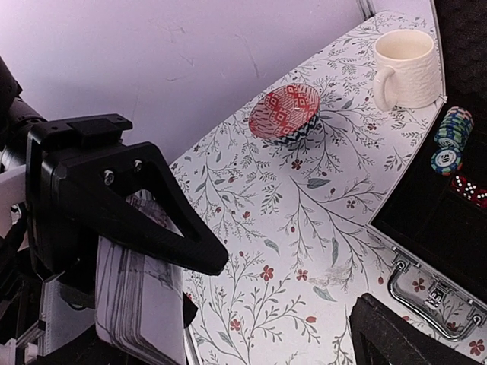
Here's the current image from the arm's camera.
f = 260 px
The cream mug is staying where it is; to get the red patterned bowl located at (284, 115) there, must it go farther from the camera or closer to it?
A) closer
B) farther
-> A
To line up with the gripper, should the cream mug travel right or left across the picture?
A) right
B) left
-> B
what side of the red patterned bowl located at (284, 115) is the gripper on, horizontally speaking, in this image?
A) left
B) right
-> A
